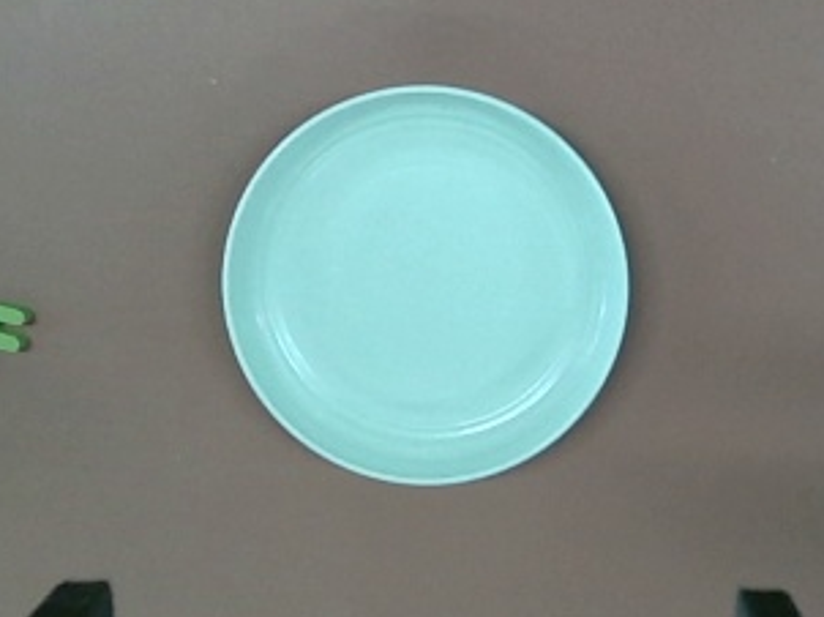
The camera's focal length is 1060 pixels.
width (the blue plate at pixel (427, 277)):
20 cm.
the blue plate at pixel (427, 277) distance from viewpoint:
54 cm.
